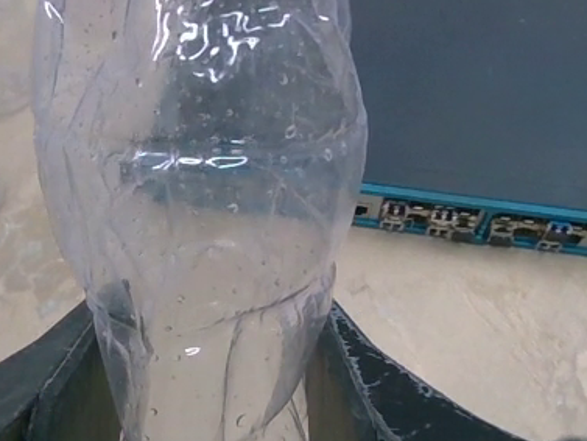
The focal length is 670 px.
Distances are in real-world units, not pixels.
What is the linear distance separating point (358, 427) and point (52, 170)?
0.058 meters

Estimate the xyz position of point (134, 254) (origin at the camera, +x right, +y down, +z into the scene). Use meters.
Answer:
(-0.023, 0.005, 0.095)

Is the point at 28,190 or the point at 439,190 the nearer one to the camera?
the point at 439,190

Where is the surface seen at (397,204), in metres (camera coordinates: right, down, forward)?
(0.061, -0.010, 0.405)

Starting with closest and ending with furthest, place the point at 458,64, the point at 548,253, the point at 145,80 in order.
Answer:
the point at 145,80
the point at 548,253
the point at 458,64

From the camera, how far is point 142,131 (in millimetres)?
90

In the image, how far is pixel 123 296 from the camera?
0.320ft

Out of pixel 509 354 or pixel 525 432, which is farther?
pixel 509 354

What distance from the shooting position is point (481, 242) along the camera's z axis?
42.8 cm

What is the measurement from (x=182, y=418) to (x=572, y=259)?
0.377 metres

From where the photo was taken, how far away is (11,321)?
0.384 meters

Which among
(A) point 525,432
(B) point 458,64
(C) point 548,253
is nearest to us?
(A) point 525,432

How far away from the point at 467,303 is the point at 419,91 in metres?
0.141

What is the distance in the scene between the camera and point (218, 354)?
0.104m

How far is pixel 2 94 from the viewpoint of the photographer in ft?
1.506

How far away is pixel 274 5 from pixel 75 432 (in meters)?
0.069

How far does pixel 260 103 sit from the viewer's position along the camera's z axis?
93mm

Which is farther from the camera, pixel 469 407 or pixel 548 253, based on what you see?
pixel 548 253

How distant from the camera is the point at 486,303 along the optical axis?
412 millimetres

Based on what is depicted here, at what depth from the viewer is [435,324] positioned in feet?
1.317

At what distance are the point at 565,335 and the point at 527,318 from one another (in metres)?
0.023

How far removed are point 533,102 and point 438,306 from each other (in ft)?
0.498

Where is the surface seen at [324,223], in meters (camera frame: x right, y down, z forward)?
(0.005, 0.000, 0.103)
